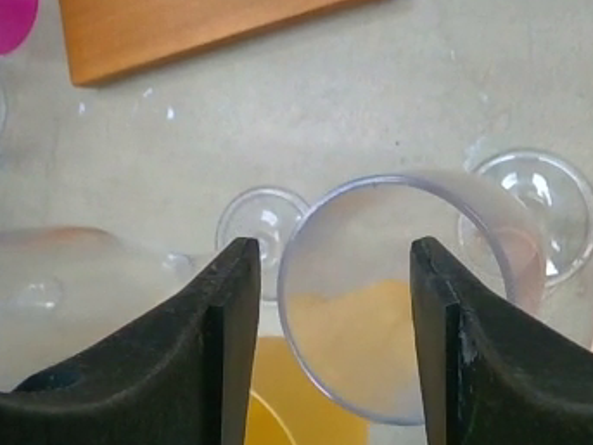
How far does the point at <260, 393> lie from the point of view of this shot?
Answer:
Depth: 21.4 centimeters.
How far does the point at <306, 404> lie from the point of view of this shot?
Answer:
Depth: 22.3 centimeters.
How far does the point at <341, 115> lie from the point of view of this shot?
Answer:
Depth: 36.9 centimeters.
